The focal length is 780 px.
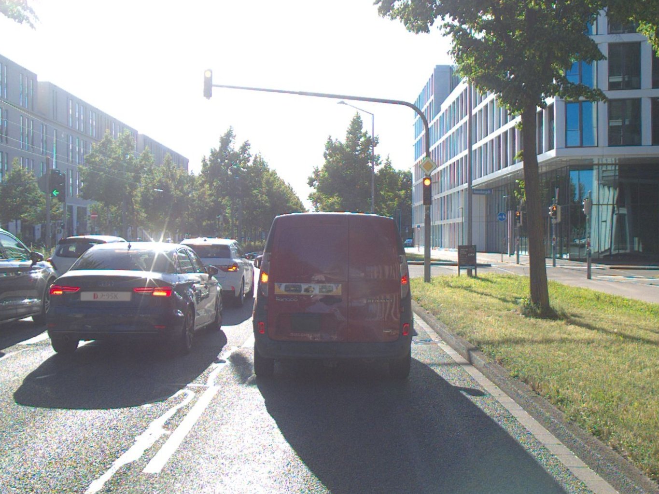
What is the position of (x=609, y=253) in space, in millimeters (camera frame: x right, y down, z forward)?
(19541, 450, 53796)

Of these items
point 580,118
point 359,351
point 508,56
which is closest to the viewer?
point 359,351

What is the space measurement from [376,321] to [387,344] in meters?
0.28

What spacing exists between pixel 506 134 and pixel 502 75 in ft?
168

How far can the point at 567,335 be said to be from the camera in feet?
37.1

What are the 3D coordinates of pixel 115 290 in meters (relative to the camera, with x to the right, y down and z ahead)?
(-2.58, 0.50, 9.48)

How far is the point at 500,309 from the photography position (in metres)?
15.5

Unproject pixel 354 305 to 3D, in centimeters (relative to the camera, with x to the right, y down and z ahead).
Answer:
(26, 59, 824)

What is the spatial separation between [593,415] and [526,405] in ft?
3.53

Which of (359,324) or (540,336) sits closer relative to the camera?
(359,324)

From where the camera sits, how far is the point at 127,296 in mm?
9590

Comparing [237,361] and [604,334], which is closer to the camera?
[237,361]

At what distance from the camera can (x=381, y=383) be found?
333 inches

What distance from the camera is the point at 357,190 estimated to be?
67075mm

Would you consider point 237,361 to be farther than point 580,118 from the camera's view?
No

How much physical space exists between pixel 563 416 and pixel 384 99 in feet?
61.4

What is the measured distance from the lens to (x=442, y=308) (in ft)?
50.7

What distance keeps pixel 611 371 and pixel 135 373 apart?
525cm

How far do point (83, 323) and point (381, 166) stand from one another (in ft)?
191

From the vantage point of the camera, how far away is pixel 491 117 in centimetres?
7089

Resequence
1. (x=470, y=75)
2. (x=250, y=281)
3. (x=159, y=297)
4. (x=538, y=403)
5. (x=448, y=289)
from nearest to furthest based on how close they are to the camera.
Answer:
(x=538, y=403), (x=159, y=297), (x=470, y=75), (x=250, y=281), (x=448, y=289)

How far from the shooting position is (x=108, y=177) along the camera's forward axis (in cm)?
6988

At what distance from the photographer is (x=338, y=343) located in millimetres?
8122
